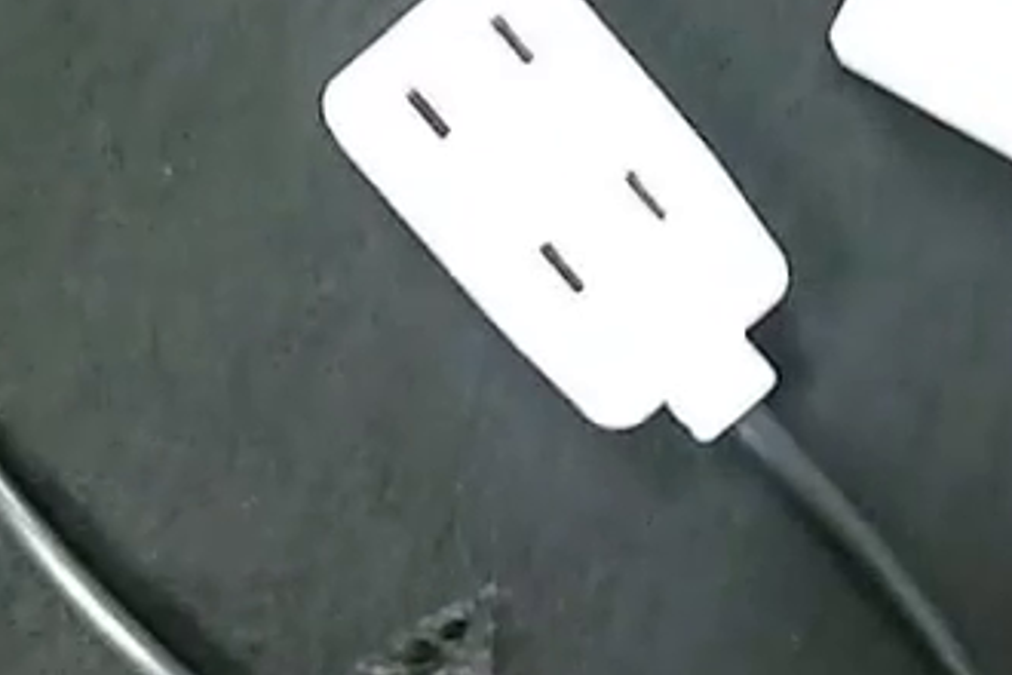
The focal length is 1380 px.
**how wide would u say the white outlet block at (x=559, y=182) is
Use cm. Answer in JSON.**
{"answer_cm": 3.1}

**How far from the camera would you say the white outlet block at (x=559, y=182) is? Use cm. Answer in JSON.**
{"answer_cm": 14.8}

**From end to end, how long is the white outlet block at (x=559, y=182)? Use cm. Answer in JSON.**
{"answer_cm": 5.6}

